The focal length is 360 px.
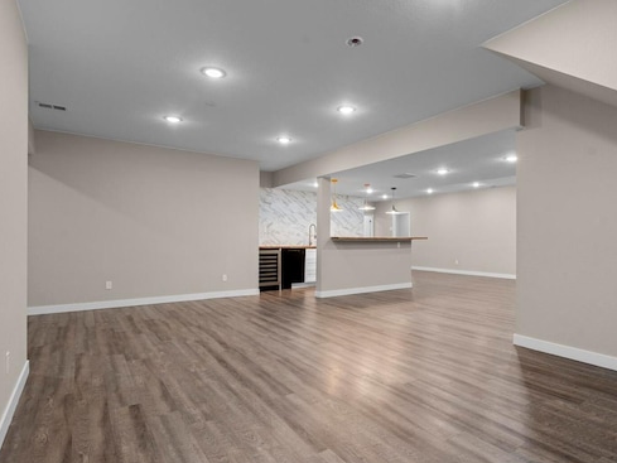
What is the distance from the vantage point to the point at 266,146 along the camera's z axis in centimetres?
595

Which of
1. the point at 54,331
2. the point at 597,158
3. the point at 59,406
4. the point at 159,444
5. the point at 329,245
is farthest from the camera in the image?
the point at 329,245

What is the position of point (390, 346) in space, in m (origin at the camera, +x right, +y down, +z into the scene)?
(0.82, 1.14, 3.49)

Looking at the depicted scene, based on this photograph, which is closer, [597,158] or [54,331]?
[597,158]

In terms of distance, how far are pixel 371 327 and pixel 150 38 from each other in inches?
139

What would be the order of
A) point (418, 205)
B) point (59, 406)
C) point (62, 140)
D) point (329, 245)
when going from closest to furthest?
point (59, 406) → point (62, 140) → point (329, 245) → point (418, 205)

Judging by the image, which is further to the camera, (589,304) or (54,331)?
(54,331)

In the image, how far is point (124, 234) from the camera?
5850 mm

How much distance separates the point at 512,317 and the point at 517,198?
1926mm

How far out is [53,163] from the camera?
5421mm

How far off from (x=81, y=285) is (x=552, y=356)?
6008 millimetres

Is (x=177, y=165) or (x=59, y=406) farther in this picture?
(x=177, y=165)

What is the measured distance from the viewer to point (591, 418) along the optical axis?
1992 mm

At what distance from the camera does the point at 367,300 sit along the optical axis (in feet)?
20.0

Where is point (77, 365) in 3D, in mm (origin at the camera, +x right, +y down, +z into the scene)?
(-1920, 1124, 3164)

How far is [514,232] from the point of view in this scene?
870cm

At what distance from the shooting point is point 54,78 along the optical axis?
363cm

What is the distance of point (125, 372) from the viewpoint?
9.71 feet

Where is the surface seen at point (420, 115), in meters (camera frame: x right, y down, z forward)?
(1.37, -1.41, 4.30)

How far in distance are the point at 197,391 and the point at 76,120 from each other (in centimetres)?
407

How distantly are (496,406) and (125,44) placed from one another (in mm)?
3724

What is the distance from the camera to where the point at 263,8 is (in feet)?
7.91

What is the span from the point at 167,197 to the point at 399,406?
5176 mm
